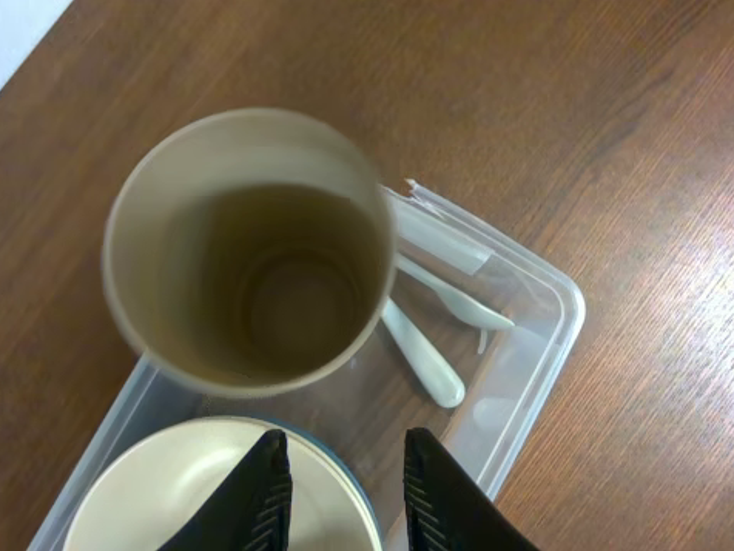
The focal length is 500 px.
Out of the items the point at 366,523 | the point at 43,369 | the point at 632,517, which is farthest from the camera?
the point at 43,369

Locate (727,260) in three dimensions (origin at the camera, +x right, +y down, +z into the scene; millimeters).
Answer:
(246, -11, 348)

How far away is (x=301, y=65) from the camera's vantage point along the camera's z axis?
0.381 meters

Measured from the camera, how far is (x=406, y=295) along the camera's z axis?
35.2cm

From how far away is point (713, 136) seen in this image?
359 millimetres

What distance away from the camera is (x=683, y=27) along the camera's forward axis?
371 millimetres

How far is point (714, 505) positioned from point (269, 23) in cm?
46.2

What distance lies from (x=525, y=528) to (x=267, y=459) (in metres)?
0.312

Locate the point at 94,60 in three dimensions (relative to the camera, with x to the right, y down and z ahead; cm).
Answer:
(-21.7, -17.1, 39.0)

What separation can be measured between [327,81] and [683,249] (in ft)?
0.923

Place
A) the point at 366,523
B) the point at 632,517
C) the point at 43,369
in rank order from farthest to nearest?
the point at 43,369 > the point at 632,517 > the point at 366,523

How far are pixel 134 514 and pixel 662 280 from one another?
370 mm

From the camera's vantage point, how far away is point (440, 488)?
0.069m

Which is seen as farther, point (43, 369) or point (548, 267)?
point (43, 369)

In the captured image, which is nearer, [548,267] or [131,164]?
[548,267]

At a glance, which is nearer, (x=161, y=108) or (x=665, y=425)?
(x=665, y=425)

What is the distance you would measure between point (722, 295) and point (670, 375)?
0.066 meters

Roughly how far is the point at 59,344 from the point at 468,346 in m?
0.298

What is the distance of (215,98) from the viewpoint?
1.250ft

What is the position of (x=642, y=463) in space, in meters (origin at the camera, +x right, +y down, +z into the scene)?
(0.181, 0.124, 0.333)

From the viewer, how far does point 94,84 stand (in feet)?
1.271

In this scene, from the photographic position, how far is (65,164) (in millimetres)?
380

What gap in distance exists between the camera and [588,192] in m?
0.358
